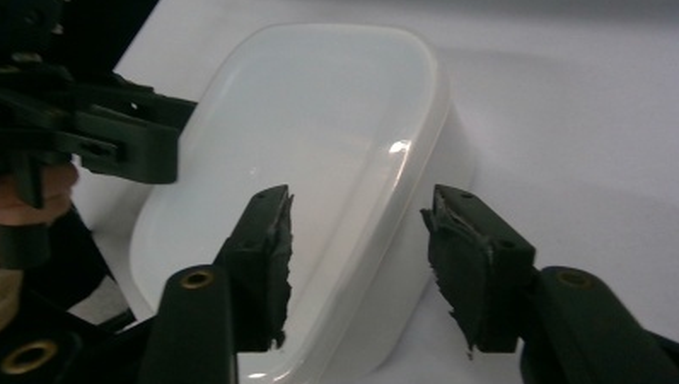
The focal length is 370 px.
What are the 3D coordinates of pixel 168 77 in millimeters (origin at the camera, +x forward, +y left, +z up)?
(332, 156, 104)

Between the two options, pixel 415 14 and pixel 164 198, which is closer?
pixel 164 198

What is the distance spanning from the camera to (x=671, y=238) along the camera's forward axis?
115 millimetres

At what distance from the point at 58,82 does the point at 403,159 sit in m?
0.184

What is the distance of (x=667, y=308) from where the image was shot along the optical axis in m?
0.110

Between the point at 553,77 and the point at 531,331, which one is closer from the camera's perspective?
the point at 531,331

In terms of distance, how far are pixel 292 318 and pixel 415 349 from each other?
0.214ft

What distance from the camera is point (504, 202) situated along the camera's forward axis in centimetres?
14.4

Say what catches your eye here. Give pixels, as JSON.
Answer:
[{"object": "box", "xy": [311, 161]}]

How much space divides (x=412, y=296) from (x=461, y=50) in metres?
0.118

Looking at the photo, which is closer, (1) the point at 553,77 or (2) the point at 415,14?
(1) the point at 553,77

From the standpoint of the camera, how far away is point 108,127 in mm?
137

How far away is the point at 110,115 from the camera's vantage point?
0.458 ft

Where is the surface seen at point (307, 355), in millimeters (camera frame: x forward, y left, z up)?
(96, 8, -43)

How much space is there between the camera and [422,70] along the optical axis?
0.105m

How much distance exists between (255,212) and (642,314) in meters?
0.118

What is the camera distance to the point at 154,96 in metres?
0.190

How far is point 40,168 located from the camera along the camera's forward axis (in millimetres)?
135
